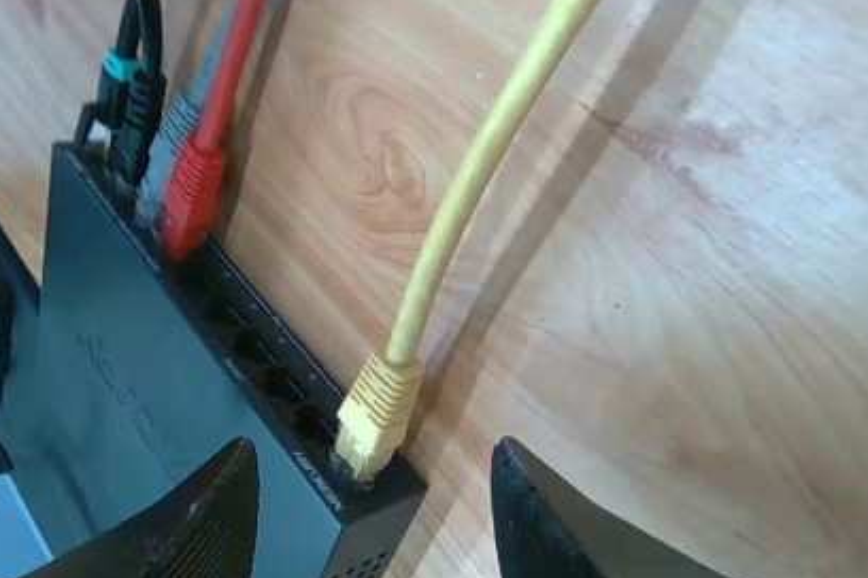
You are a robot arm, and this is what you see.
The yellow plug is at a depth of 17 centimeters.
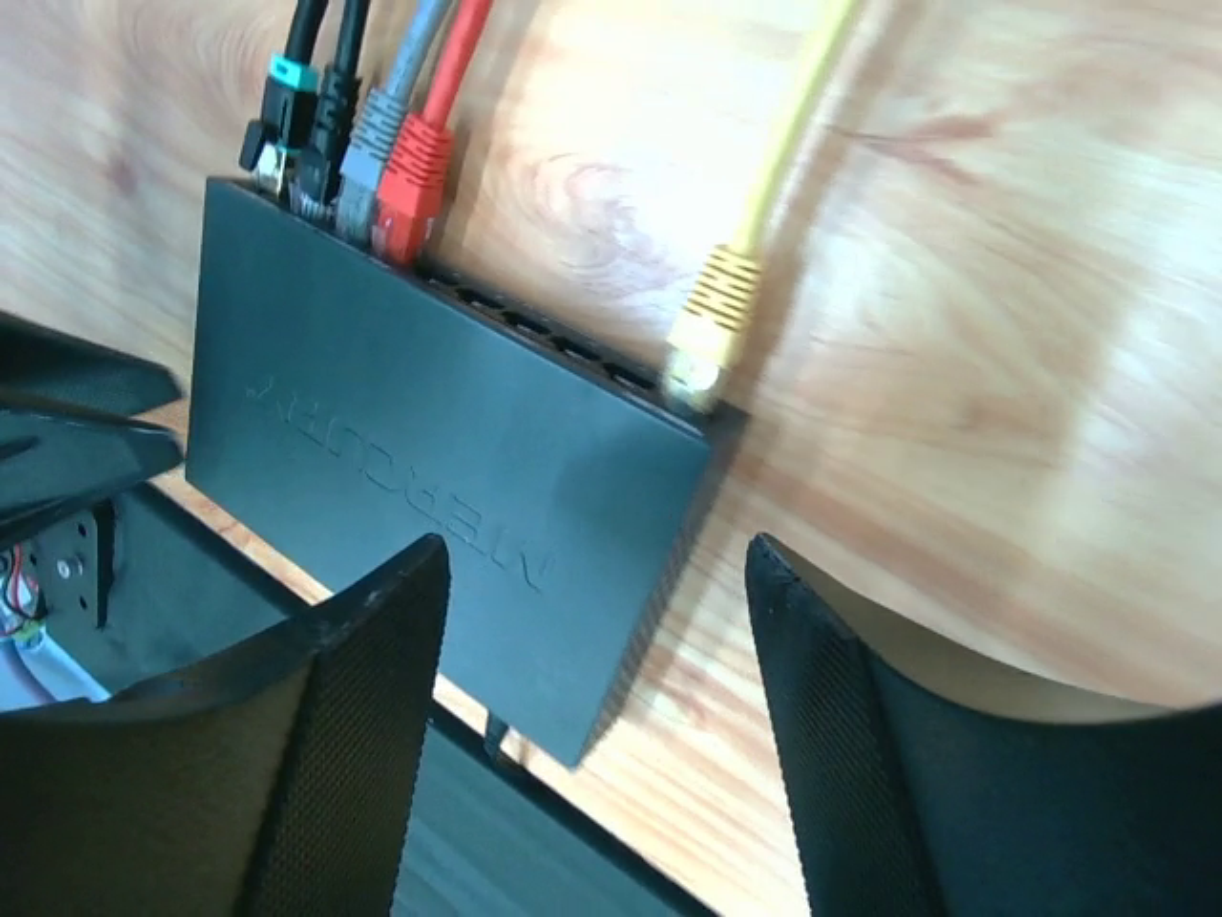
The yellow plug at (707, 335) is at a depth of 15 centimeters.
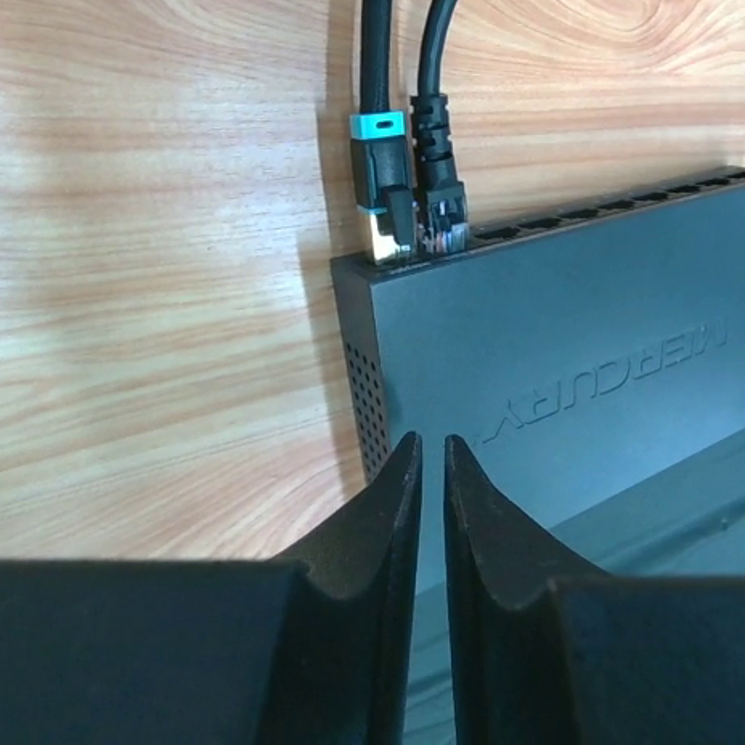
The teal-collared black plug at (381, 158) is at a depth of 14 centimeters.
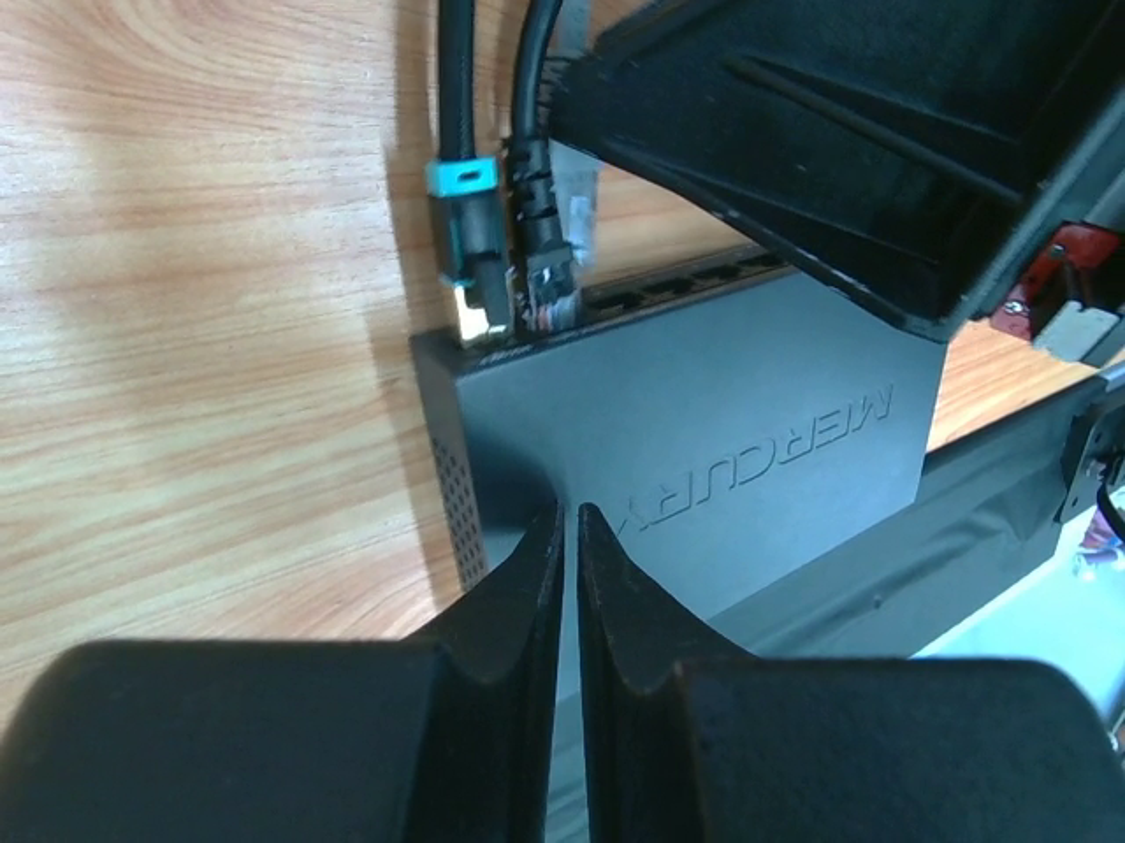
The teal-collared black plug at (466, 202) is at a depth of 12 centimeters.
